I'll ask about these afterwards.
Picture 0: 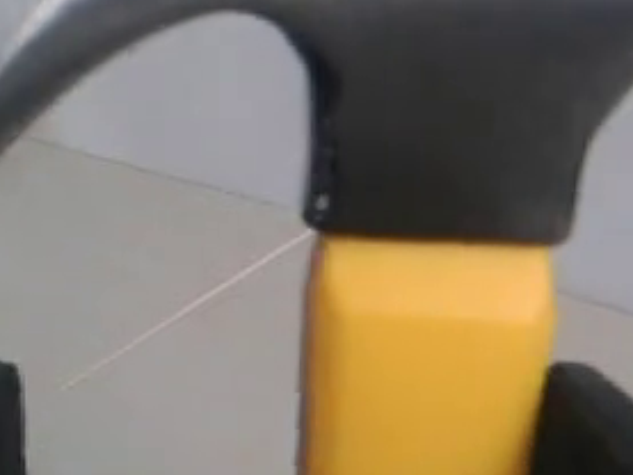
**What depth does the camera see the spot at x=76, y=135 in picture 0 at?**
125 cm

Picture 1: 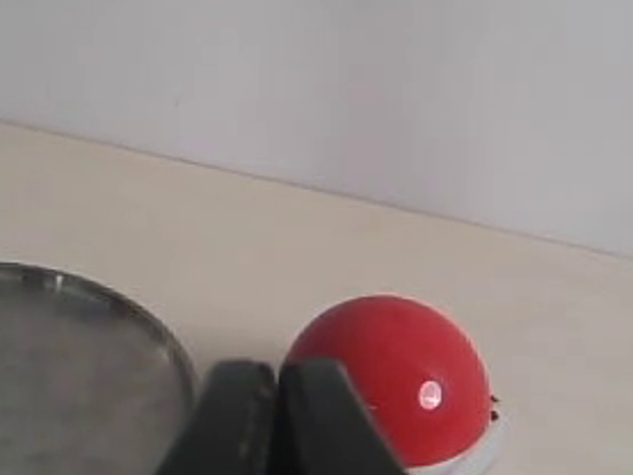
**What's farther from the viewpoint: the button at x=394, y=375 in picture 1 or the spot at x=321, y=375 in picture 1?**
the button at x=394, y=375 in picture 1

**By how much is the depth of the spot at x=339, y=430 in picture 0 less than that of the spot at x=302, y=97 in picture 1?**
59 cm

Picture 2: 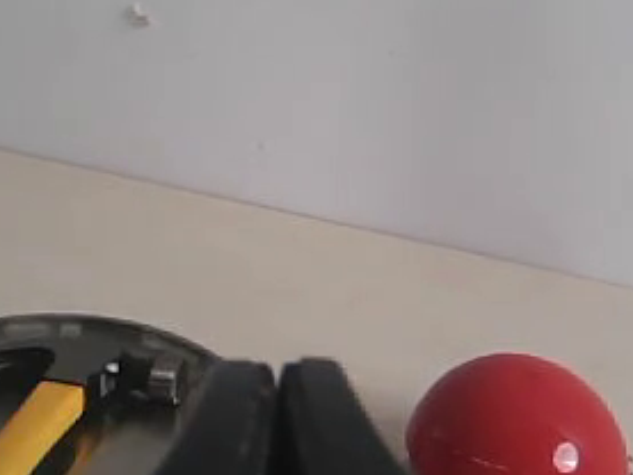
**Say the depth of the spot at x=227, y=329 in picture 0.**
81 cm

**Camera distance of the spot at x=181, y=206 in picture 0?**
103 cm

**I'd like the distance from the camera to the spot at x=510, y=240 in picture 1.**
69 cm

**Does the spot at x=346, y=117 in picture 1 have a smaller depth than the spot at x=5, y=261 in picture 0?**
yes

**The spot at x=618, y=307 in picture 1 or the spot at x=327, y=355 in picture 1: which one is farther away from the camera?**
the spot at x=618, y=307 in picture 1

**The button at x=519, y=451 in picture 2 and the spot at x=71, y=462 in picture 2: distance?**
21 cm

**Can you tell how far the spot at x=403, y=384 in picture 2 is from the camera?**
60 cm

